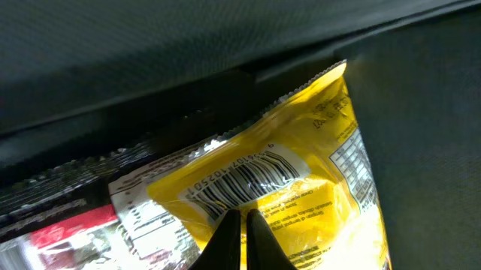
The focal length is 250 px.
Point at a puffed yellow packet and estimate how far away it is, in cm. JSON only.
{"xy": [289, 169], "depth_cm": 8.7}
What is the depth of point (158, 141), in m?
0.10
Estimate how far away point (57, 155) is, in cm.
9.2
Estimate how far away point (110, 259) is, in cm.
9.7
